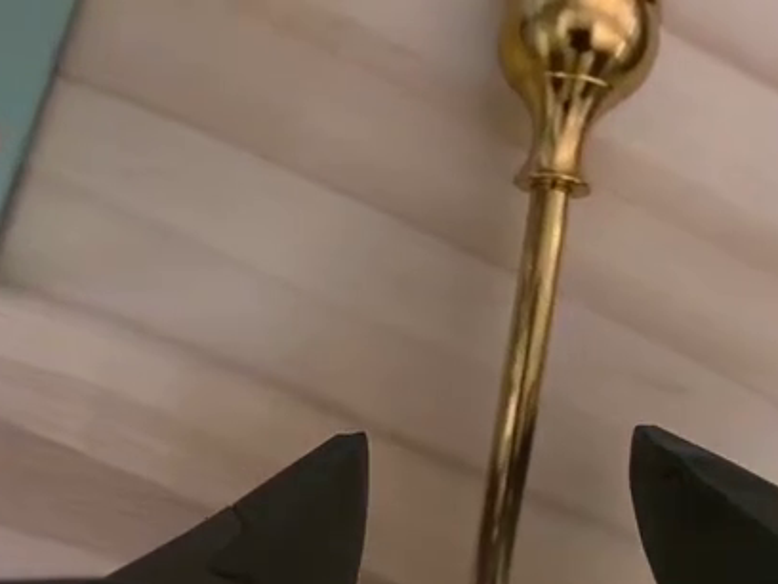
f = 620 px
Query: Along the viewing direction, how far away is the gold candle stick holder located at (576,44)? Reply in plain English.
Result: About 8.8 cm from the camera.
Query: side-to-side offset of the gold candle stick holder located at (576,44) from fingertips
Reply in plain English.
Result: 0.8 cm to the right to line up with the gold candle stick holder located at (576,44).
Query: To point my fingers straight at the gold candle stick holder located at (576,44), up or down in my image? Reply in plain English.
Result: Nudge it up.
